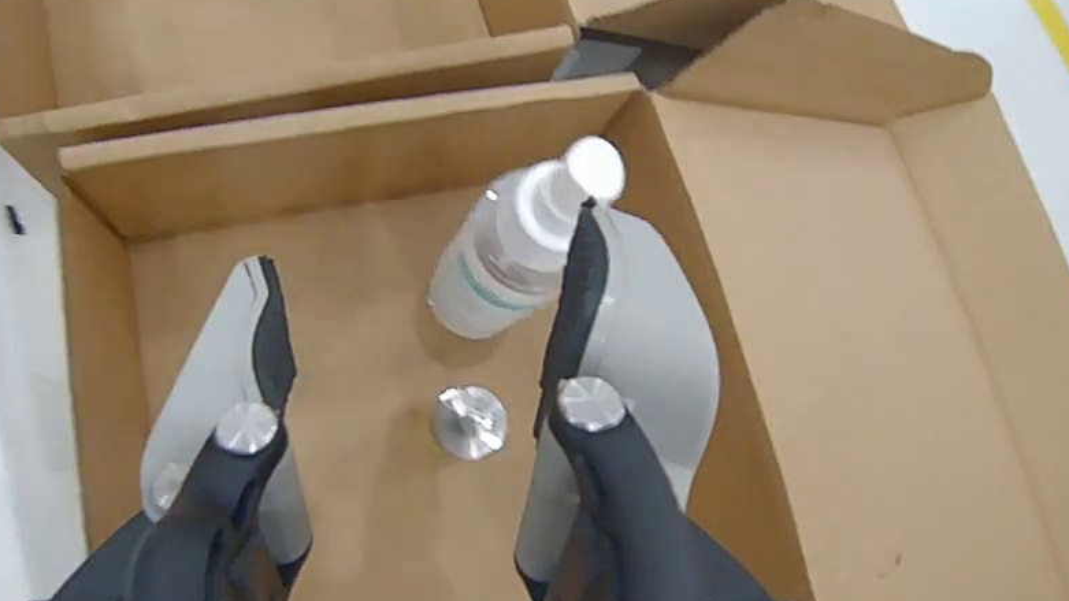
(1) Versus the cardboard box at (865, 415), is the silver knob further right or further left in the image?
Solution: left
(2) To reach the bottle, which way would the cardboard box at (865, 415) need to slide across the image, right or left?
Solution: left
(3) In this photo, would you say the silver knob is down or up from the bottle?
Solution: down
